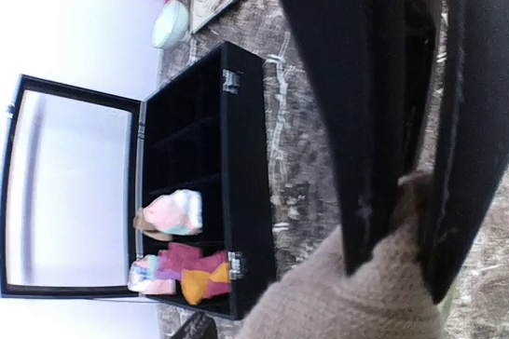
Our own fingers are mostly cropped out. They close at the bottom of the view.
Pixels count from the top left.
Query: How much approach distance remains between the fingertips and the black compartment box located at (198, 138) in centimetres? Digits only.
Result: 36.2
Query: Where does the black compartment box sit laterally compared with the fingertips in centimetres? Digits only. Positive means left.
Result: +13.9
